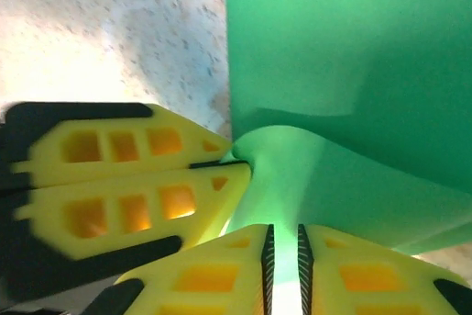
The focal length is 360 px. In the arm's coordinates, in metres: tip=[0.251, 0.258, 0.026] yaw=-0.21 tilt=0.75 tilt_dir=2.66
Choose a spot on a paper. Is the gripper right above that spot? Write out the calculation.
Paper: pixel (389, 22)
Spot straight below the gripper: (322, 216)
Gap right in the picture ~ 0.015 m
Gap up in the picture ~ 0.055 m
Picture right, in the arm's axes = (cos(yaw), sin(yaw)) = (cos(-0.21), sin(-0.21)) = (0.978, -0.208)
Picture up, in the arm's axes = (-sin(yaw), cos(yaw)) = (0.208, 0.978)
Move = gap right * picture right + gap up * picture up = 0.015 * (0.978, -0.208) + 0.055 * (0.208, 0.978) = (0.026, 0.051) m
Goal = tip + move = (0.251, 0.258) + (0.026, 0.051) = (0.277, 0.309) m
Distance to move = sqrt(0.026**2 + 0.051**2) = 0.057 m
Lined up (within 0.02 m)? 0.057 >= 0.02, so no
